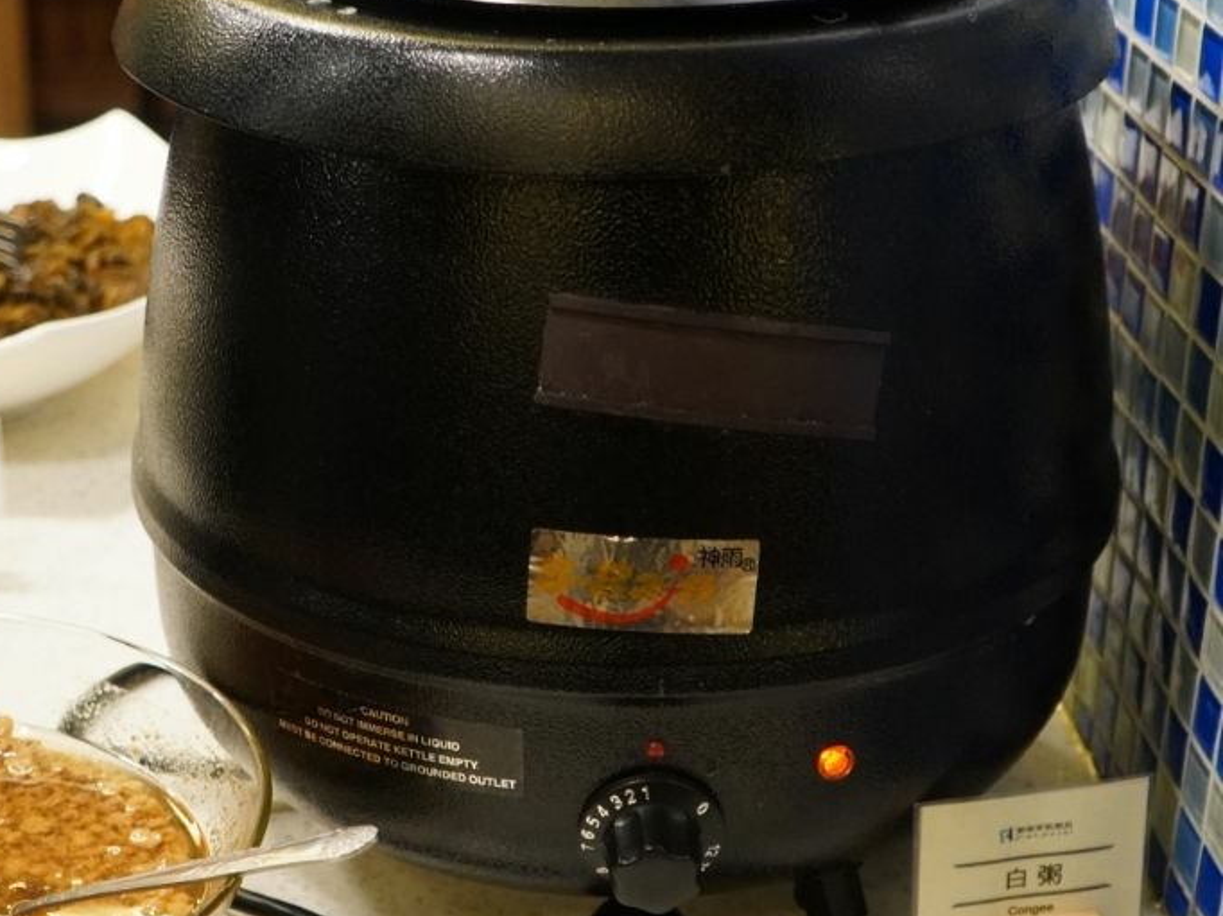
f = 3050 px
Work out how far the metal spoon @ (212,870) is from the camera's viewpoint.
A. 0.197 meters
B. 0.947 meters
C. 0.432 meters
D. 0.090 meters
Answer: B
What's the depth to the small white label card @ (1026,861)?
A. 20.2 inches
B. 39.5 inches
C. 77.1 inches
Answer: B
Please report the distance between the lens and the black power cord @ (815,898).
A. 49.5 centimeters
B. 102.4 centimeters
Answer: B
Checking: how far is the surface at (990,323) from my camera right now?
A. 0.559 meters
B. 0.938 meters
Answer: B
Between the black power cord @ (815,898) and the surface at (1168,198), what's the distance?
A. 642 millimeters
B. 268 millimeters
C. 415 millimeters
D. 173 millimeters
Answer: B
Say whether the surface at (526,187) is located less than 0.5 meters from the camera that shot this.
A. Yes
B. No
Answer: B
